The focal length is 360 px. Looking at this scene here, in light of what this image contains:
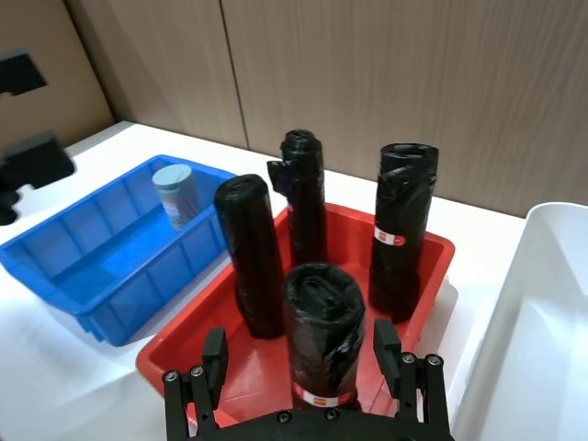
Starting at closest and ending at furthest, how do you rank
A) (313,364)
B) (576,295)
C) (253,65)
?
(313,364)
(576,295)
(253,65)

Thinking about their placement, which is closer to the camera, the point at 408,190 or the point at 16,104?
the point at 408,190

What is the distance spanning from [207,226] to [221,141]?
0.325 meters

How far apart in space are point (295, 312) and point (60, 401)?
285mm

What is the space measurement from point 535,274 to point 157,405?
363 millimetres

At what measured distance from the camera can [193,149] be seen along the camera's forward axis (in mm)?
695

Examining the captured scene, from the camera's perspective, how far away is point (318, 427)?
4.12 inches

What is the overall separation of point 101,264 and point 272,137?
330 millimetres

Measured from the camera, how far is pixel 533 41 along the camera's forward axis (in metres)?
0.351

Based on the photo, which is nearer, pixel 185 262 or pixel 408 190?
pixel 408 190

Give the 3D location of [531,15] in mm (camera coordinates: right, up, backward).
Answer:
(227, 196, -341)

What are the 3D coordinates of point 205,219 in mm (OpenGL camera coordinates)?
(-97, 2, -404)

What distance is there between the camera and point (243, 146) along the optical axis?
674 millimetres

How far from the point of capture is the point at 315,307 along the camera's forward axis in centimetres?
18.2

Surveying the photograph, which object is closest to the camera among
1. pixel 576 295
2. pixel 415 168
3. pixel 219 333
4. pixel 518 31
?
pixel 219 333

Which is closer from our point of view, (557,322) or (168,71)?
(557,322)

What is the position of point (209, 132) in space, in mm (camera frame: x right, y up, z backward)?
(-160, 172, -702)

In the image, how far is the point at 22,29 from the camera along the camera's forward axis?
653mm

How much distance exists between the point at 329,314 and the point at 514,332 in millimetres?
250

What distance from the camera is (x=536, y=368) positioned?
306mm

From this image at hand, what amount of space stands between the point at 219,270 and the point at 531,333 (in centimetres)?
32.9

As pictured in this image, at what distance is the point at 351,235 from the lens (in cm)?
39.3

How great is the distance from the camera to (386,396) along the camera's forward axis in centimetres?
23.4
